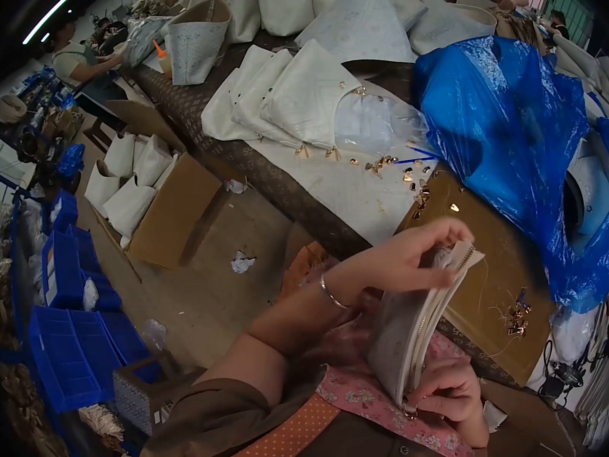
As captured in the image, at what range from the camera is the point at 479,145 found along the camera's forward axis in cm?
33.5

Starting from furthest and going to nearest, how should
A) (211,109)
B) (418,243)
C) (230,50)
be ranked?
(230,50)
(211,109)
(418,243)

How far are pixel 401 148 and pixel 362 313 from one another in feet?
1.145

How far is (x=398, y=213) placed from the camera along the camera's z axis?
0.397 m

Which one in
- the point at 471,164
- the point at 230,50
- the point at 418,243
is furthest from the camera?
the point at 230,50

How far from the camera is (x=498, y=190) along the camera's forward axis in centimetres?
31.9

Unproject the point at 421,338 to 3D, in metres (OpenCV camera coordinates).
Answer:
(0.139, 0.130, 0.229)

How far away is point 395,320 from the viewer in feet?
0.897

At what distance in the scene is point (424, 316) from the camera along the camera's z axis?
23.1cm

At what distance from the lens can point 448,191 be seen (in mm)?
387

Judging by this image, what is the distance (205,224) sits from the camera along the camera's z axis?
4.227 feet

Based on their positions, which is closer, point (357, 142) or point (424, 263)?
point (424, 263)

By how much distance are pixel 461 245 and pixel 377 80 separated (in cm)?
53.1

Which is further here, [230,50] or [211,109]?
[230,50]

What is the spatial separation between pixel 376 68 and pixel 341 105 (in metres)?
0.238

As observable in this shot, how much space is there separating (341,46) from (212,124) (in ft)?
1.105

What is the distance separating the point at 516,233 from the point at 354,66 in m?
0.583

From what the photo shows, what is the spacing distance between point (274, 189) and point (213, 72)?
1.701 feet

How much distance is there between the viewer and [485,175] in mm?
334

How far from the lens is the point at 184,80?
21.79 inches

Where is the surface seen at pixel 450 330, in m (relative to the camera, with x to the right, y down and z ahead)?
(0.268, 0.187, 0.340)

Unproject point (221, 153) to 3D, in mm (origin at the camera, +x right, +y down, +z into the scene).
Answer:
(-213, -194, 555)
